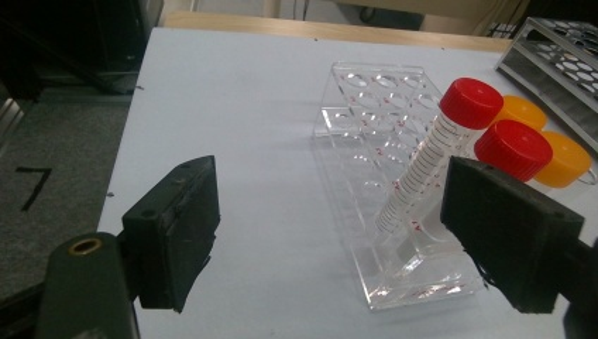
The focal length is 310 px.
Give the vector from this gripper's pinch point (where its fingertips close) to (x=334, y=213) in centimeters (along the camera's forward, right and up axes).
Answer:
(11.2, 1.7, -2.6)

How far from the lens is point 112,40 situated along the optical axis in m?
1.215

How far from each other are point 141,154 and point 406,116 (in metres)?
0.195

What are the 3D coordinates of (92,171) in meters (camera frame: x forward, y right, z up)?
(1.001, -0.677, -0.009)

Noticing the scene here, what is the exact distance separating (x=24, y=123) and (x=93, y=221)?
532 mm

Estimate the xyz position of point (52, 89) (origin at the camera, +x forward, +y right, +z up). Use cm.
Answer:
(122.7, -99.1, 32.0)

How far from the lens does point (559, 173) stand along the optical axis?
11.0 cm

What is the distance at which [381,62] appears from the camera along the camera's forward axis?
1.288 ft

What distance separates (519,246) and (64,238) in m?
1.057

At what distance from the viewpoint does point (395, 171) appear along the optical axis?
0.166m

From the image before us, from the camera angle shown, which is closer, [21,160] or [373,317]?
[373,317]

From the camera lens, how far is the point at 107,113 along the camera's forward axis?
46.77 inches

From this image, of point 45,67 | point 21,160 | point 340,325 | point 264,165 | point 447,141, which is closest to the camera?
point 447,141

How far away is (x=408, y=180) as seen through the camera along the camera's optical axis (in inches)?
6.09

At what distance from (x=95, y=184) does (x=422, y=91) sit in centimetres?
105.6

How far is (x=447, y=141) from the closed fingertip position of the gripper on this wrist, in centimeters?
5.8

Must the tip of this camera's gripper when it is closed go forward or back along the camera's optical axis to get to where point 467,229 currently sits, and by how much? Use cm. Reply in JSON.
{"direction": "back", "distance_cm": 2.5}

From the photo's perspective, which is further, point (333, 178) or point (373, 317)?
point (333, 178)

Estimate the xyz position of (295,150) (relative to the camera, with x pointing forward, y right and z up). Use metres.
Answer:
(0.262, -0.002, 0.016)

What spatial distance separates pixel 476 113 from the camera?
0.115m

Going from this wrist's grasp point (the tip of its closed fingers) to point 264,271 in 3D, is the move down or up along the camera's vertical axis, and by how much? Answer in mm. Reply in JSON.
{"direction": "down", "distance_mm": 56}

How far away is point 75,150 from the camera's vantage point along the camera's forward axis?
3.435 feet

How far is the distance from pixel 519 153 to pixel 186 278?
0.105 m

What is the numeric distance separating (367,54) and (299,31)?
0.117 meters

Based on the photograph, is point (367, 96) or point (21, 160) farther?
point (21, 160)

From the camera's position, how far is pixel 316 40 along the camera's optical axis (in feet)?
1.335

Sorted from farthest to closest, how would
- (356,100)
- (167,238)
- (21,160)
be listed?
1. (21,160)
2. (356,100)
3. (167,238)
